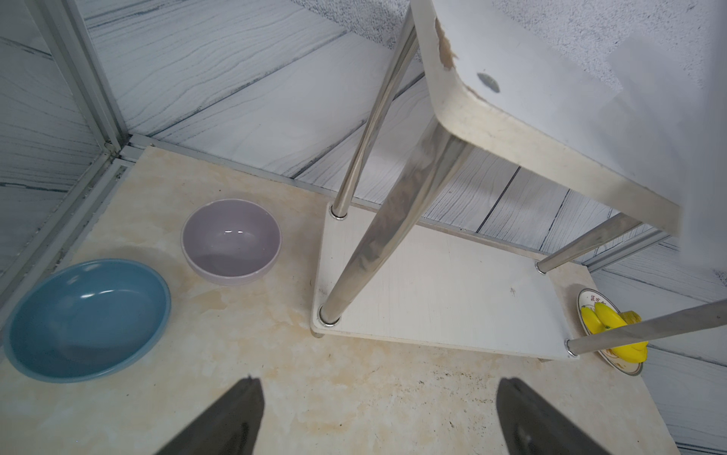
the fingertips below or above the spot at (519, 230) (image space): below
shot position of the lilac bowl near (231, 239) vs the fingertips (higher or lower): higher
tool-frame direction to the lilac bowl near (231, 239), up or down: down
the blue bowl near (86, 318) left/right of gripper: left
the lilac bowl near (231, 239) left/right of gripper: left
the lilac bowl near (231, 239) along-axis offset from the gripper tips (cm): 26.1
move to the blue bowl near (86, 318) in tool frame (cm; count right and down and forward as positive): [-30.6, 10.3, 14.5]
